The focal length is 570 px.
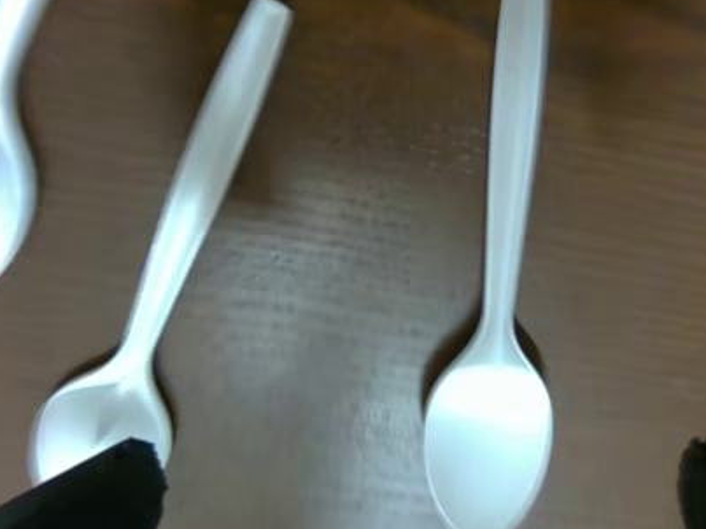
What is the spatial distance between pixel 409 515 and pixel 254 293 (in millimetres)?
92

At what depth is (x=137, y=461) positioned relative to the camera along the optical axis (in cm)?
9.4

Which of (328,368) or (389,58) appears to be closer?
(389,58)

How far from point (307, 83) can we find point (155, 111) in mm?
37

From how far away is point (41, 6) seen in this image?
135mm

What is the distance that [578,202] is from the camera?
147 millimetres

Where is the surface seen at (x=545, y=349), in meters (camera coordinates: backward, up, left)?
(-0.163, -0.025, -0.057)

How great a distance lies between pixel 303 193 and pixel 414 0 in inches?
2.10

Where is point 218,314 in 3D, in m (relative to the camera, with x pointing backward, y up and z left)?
(-0.162, -0.014, 0.037)

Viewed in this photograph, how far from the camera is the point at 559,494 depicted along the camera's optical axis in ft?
0.599

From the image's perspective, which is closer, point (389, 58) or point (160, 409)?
point (389, 58)

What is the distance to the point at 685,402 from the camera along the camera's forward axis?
0.553ft

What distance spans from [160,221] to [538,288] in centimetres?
10.3

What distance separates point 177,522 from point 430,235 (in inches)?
4.93

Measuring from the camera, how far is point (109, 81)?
140mm

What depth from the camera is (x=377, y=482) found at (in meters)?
0.182

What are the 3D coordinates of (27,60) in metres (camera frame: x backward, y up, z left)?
(-0.140, 0.047, 0.075)

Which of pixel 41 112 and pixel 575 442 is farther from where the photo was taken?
pixel 575 442

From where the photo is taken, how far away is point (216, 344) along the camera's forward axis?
165 mm

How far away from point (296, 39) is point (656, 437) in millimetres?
160

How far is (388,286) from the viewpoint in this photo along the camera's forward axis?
157 mm
